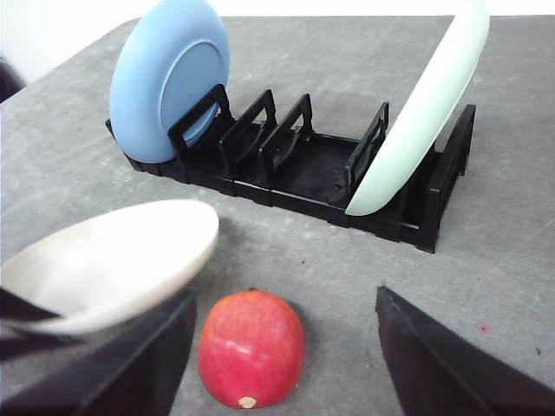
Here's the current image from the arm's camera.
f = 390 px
Does the camera see the pomegranate located at (252, 348) from a shorter distance than the white plate located at (104, 259)?
Answer:
yes
How far is the white plate located at (104, 259) away from the upright blue plate located at (170, 77) in cm? Round it.
Answer:
approx 19 centimetres
How far is pixel (409, 117) from where the picture was taken in cm? Round it.
Answer:
About 24 centimetres.
Distance from pixel (228, 259) to the black dish rack located at (303, 165) in cm? Round it.
Answer:
Just about 14 centimetres.
How far does pixel (319, 65) lie from the point of view of this shot in cm? Round it.
Answer:
Looks like 62 centimetres.
Estimate the camera's range to the black dish rack located at (303, 165). (in cm) Round it.
Answer:
Its depth is about 46 centimetres.
Which one is closer up, the upright blue plate located at (170, 77) or pixel (293, 344)?
Answer:
Pixel (293, 344) is closer.
how far is it the pomegranate located at (252, 348) to pixel (323, 204)
(in cm) Round it.
Answer:
Around 18 centimetres, point to point.
